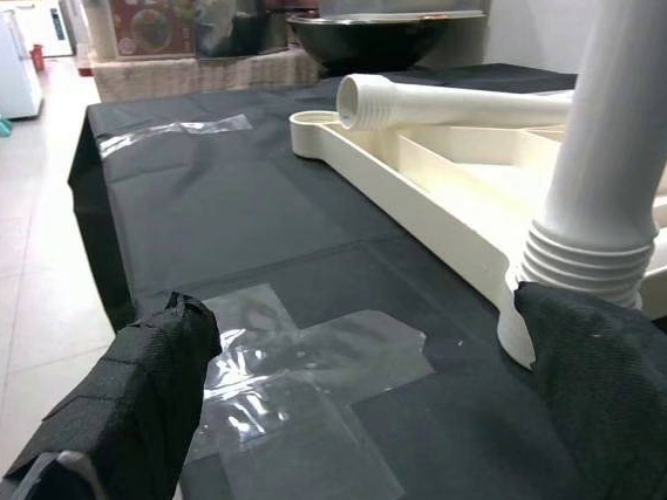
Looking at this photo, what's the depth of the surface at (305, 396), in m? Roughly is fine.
~0.21 m.
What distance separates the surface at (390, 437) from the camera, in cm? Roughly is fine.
~19 cm.
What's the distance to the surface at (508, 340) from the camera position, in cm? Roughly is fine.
~23 cm.
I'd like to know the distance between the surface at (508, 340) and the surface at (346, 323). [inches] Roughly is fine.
~3 in.
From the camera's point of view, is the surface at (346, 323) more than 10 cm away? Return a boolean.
True
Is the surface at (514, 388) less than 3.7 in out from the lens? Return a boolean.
False
